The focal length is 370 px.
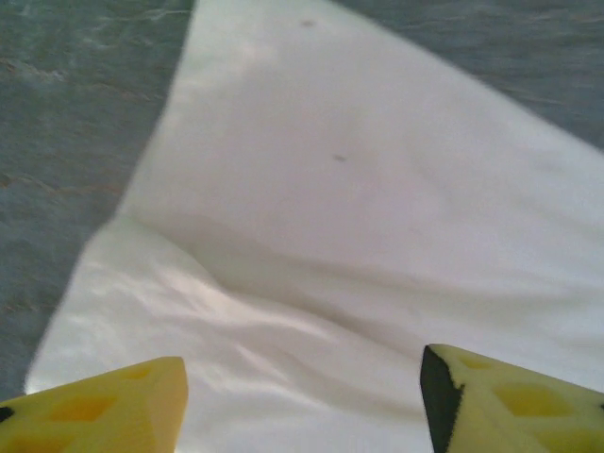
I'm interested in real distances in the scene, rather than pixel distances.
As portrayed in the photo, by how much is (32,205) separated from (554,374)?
23.9 cm

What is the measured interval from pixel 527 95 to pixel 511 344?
10.2cm

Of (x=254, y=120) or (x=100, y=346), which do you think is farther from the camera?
(x=100, y=346)

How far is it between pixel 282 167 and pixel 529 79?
98 mm

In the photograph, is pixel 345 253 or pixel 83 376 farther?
pixel 83 376

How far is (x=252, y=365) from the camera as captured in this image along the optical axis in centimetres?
16.9

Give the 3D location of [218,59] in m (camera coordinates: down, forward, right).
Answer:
(-0.065, 0.143, -0.031)

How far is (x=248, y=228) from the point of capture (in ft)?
0.513

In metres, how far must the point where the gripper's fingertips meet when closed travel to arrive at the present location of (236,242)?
0.075

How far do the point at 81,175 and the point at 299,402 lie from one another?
0.140m

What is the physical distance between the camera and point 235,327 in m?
0.166

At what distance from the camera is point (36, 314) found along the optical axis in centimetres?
17.3

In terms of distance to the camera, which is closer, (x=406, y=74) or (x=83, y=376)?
(x=406, y=74)

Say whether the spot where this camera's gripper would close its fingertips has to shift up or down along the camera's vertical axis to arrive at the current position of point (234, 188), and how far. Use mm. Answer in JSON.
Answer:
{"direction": "up", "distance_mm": 51}

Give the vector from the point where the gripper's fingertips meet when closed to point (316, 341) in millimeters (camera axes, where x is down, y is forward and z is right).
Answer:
(16, 71, 7)

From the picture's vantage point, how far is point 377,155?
0.479 ft

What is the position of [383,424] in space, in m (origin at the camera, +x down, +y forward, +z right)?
(0.091, 0.170, 0.040)

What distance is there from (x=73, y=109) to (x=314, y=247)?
115 mm

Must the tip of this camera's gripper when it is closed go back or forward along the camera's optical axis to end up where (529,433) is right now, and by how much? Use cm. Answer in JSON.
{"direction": "back", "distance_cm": 3.9}

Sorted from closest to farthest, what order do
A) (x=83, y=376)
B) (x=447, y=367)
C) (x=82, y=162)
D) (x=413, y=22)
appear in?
(x=447, y=367), (x=413, y=22), (x=82, y=162), (x=83, y=376)

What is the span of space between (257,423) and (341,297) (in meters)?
0.075

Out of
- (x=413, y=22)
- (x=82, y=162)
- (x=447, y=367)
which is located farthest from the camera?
(x=82, y=162)

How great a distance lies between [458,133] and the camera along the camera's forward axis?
5.59 inches

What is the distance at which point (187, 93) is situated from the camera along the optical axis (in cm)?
14.7

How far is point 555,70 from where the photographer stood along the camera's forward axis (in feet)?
0.443

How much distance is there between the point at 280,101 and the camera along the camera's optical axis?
0.475 ft

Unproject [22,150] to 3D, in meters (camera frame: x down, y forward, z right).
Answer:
(-0.033, 0.157, -0.117)
